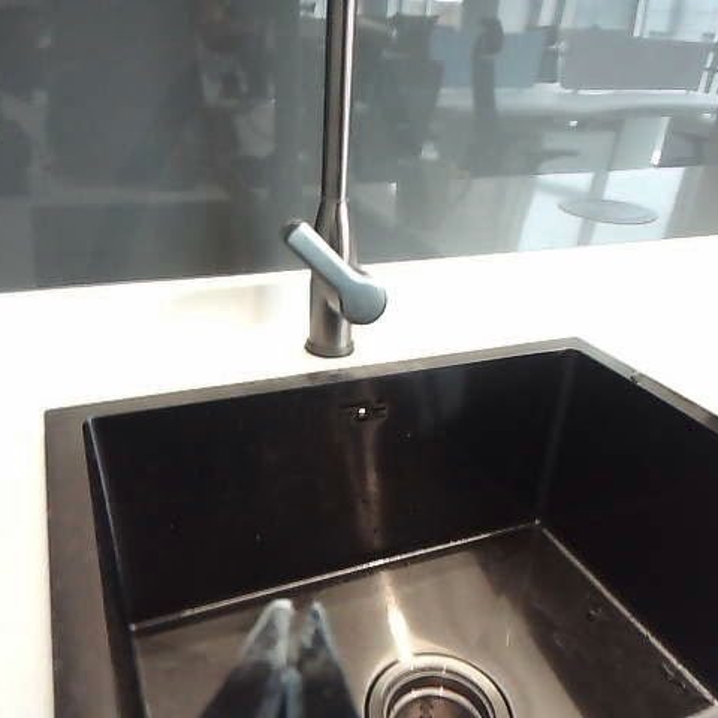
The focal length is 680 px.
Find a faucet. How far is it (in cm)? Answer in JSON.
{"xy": [347, 298], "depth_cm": 54.6}
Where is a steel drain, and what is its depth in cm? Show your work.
Pixel: (431, 684)
Opposite edges: (373, 685), (495, 685)
Size in the image = 495 − 373 = 122 px
True size ≈ 9.8 cm
Depth = focal length × true size ÷ size in the image = 680 × 9.8 ÷ 122 = 54.6 cm
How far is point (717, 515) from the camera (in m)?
0.532
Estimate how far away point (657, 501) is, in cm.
58.4
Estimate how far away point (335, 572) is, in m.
0.645
